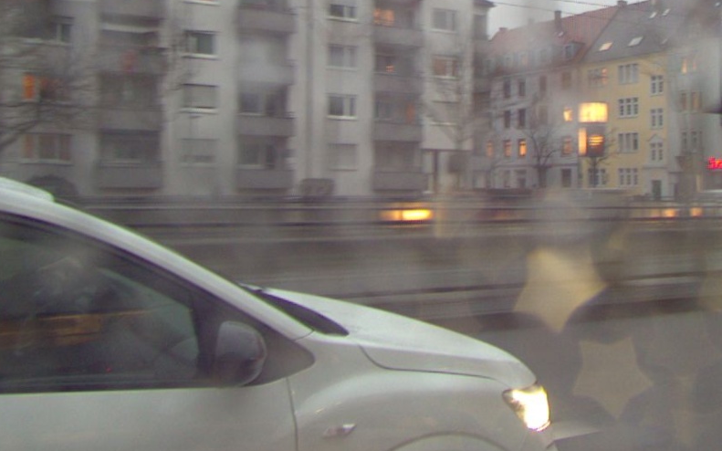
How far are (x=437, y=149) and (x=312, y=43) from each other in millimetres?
15991

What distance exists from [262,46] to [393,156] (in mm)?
10104

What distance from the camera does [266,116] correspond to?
152ft

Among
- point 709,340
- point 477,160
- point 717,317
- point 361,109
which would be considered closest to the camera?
point 709,340

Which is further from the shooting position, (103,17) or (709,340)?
(103,17)

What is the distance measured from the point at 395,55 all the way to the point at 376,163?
690cm

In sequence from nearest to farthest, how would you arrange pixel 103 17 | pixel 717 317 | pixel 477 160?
pixel 717 317, pixel 103 17, pixel 477 160

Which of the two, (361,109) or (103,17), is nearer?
(103,17)

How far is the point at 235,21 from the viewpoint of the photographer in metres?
45.9

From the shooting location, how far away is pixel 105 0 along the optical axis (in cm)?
4174

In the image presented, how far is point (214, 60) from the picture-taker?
149 feet

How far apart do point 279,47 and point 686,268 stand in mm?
38805

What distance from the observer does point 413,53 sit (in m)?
51.7

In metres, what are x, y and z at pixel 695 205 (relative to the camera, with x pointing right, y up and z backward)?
(4.70, 0.28, -12.55)

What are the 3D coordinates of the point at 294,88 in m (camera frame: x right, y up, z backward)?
(-3.58, 7.08, -47.78)

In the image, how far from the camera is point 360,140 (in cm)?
4997

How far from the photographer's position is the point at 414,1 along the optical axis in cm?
5163

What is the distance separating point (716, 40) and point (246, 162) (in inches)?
1816

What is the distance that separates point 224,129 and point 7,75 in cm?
1057

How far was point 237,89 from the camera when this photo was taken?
47.5 m

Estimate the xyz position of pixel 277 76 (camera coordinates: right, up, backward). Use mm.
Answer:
(-4460, 7716, -47806)

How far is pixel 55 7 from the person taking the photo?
760 cm
